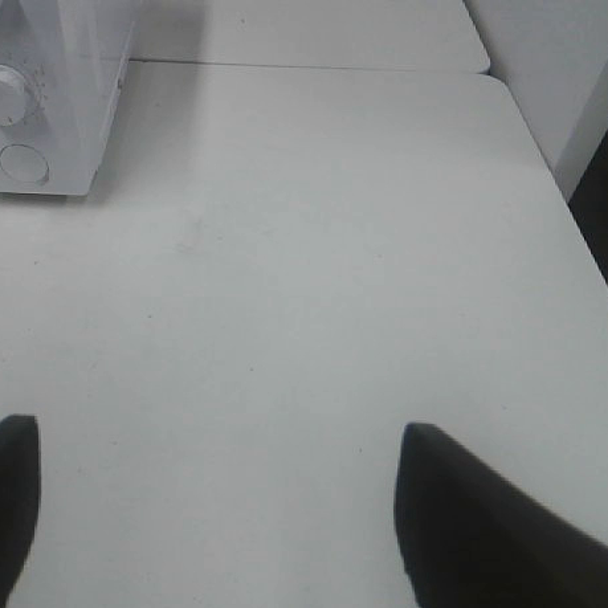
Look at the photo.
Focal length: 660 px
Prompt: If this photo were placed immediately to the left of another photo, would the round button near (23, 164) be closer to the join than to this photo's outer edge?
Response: No

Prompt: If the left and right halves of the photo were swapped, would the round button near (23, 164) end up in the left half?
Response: No

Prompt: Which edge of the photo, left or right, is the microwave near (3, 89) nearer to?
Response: Left

